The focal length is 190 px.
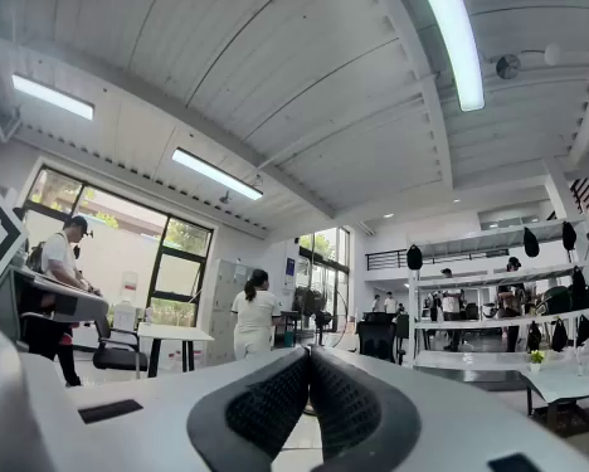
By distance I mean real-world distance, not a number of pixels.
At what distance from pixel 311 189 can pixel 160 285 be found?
10.978 feet

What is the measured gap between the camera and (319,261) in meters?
6.266

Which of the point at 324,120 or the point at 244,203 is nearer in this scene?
the point at 324,120

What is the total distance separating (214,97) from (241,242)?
3.187m

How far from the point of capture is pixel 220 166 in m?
2.706

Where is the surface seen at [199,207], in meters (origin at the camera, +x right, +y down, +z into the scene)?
(-1.922, -0.598, 3.673)

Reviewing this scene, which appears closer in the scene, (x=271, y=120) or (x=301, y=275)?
(x=271, y=120)

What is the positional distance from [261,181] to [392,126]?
2016 millimetres

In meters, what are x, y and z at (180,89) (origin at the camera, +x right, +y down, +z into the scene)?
(-1.176, -1.495, 1.552)

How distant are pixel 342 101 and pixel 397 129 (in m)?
0.673

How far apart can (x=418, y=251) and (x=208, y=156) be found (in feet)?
9.579

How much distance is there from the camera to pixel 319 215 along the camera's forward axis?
3778mm

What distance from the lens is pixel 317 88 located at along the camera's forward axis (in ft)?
5.032

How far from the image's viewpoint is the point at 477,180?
1.945 metres

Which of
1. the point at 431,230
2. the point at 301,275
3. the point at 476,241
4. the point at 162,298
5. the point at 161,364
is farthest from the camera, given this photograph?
the point at 431,230

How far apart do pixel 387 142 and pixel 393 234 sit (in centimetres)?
630.2

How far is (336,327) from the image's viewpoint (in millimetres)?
6813

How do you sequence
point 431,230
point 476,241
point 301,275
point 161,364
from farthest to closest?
point 431,230 → point 301,275 → point 161,364 → point 476,241

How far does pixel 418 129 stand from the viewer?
1.690 m

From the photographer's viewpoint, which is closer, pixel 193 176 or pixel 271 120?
pixel 271 120

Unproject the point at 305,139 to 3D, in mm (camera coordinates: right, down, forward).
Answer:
(98, -988, 1838)

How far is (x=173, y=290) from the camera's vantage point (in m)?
3.416

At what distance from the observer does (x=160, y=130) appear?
6.677 feet
